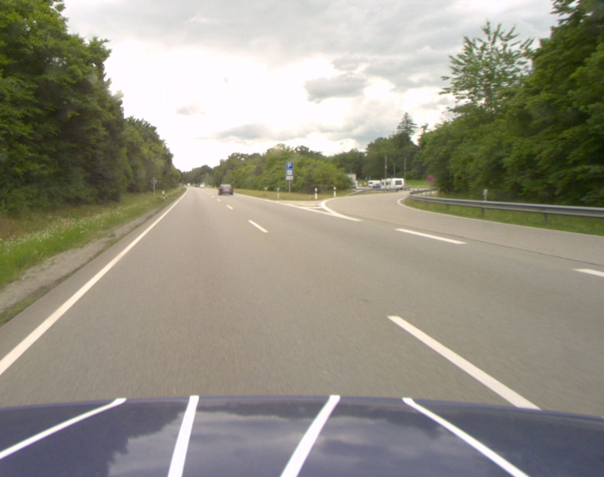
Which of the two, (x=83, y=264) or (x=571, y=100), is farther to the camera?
(x=571, y=100)

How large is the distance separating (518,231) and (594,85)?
7.12 meters

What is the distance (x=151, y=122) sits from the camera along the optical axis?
6061 centimetres

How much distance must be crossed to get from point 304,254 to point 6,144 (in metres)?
13.4

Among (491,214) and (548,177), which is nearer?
(491,214)

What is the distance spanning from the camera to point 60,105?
17.2 metres

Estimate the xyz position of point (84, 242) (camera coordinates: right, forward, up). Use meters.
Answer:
(-6.43, 11.21, -0.20)

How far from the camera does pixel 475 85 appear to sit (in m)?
31.0

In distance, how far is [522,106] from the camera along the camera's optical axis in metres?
22.7

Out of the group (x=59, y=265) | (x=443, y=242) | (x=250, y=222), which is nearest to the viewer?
(x=59, y=265)

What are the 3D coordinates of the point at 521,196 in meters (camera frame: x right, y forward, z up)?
(10.45, 24.54, 2.32)

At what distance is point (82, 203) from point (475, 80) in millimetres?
27783

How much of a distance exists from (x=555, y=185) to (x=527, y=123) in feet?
15.8

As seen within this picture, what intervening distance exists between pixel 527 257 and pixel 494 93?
24031 millimetres

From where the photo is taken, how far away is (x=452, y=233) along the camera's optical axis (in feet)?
46.2

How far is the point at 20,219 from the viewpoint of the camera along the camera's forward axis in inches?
572

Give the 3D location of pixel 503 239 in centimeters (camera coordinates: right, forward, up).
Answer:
(500, 1287, 7)

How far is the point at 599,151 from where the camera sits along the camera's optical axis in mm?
18527

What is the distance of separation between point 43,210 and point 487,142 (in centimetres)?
2714

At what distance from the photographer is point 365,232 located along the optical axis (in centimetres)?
1395

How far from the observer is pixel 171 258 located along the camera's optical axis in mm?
8913

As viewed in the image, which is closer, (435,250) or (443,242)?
(435,250)

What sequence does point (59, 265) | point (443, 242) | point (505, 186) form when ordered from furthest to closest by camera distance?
point (505, 186), point (443, 242), point (59, 265)
